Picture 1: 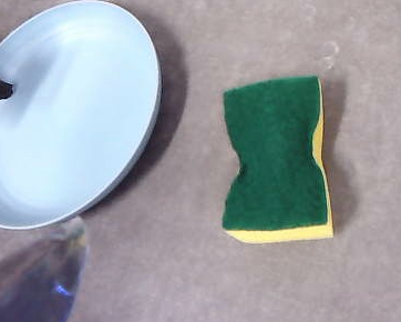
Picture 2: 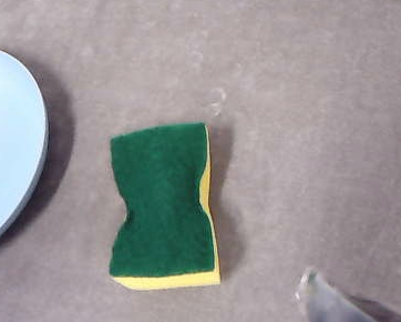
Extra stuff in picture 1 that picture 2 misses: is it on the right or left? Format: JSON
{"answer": "left"}
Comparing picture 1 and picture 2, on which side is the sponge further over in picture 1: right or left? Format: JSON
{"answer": "right"}
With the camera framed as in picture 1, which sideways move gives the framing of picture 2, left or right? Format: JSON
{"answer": "right"}
